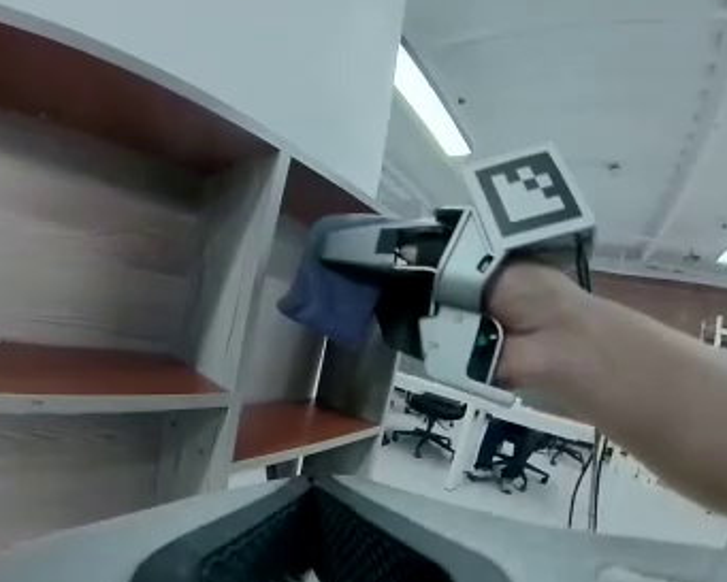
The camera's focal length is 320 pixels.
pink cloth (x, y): pink cloth not found
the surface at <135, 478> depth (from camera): 10.7 in
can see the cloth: yes
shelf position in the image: <47, 399>
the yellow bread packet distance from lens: not in this picture
